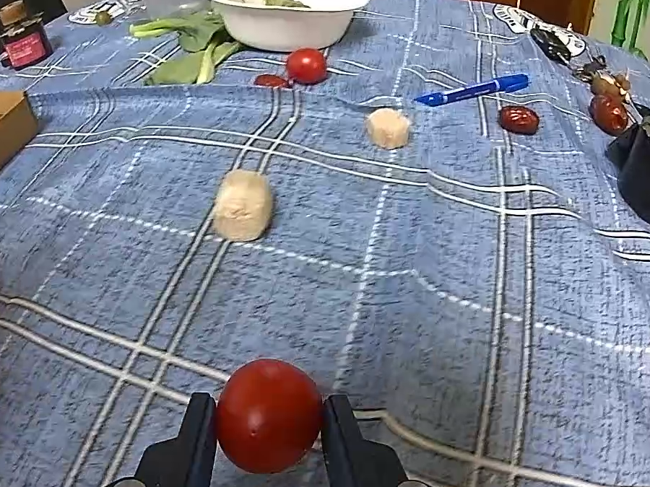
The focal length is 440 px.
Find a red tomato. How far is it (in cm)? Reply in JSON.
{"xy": [269, 416], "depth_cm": 10.9}
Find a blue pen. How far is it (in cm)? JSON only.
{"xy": [505, 84], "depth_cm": 30.0}
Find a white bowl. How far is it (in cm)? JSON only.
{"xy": [256, 25], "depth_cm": 32.8}
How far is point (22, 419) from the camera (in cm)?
17.2
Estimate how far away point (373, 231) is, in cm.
21.9
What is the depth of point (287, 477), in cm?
14.9
